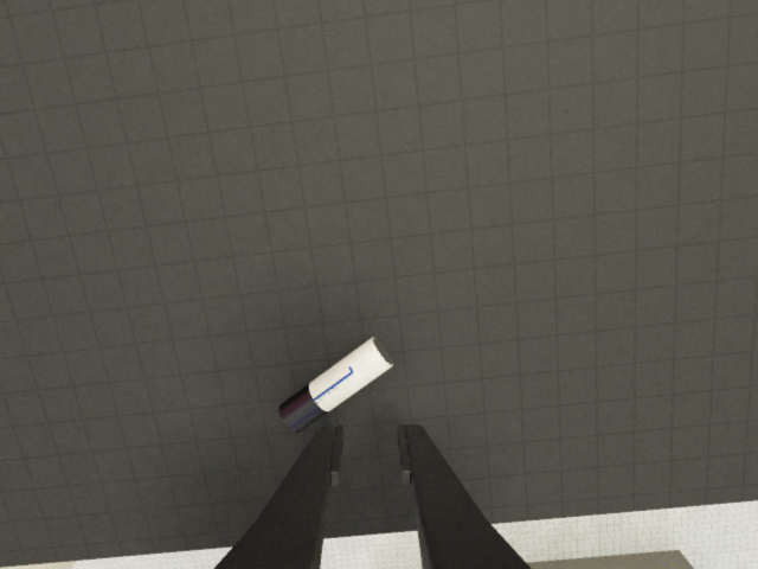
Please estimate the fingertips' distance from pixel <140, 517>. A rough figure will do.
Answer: 14 centimeters
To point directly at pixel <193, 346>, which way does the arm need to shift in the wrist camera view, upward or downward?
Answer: Up
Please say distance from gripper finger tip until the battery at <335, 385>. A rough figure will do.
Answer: 3 centimeters
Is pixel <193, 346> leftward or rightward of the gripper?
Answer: Left
